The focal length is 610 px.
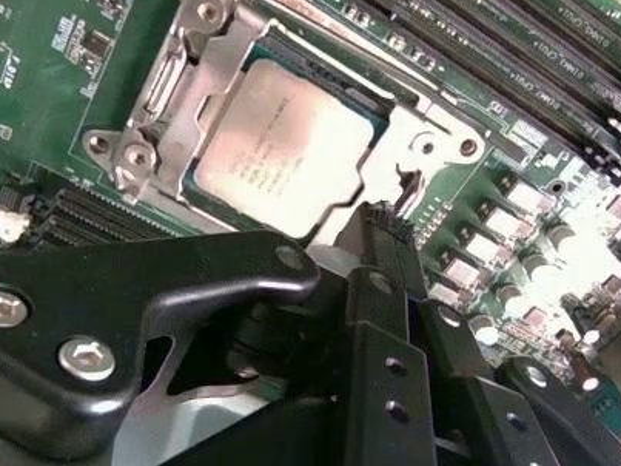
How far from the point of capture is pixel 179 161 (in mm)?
179

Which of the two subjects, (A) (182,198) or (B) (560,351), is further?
(B) (560,351)

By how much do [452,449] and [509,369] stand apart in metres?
0.03

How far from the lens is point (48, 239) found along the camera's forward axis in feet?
0.63

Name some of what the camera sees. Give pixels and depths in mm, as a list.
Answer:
- silvery cpu cover (191, 79): 169 mm

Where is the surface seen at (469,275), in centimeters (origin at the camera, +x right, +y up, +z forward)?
(5.1, -1.4, 19.5)

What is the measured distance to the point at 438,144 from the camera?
0.17m

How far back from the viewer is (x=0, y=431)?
69 millimetres

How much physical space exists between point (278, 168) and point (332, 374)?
93mm

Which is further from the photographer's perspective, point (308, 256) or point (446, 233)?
point (446, 233)

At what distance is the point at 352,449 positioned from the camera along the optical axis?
72 millimetres

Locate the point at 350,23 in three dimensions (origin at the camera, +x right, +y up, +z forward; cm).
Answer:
(1.1, 5.6, 16.6)

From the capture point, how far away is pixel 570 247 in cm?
18.8

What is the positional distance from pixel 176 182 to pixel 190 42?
0.04m

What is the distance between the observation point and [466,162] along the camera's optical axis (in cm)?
18.4

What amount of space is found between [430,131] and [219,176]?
0.203 feet

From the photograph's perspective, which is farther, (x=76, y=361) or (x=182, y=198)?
(x=182, y=198)

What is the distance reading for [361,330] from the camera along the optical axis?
9.8 centimetres
